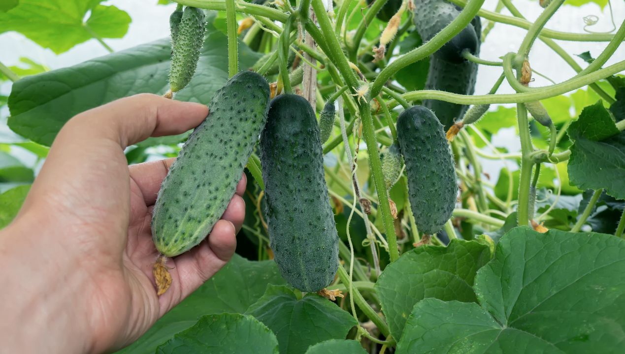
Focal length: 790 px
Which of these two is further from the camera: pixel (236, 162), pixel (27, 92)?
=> pixel (27, 92)
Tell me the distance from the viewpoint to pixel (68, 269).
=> 38.5 cm
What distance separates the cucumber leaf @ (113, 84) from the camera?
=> 53.3 cm
